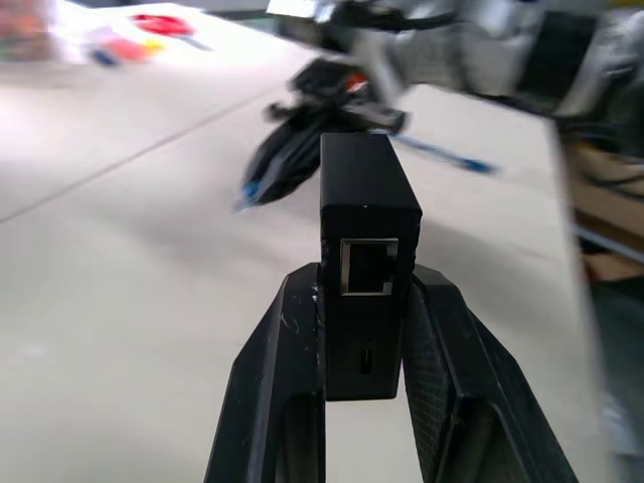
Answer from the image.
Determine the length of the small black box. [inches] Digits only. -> 2.8
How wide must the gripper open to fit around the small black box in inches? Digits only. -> 0.7
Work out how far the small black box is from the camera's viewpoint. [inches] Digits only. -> 3.2
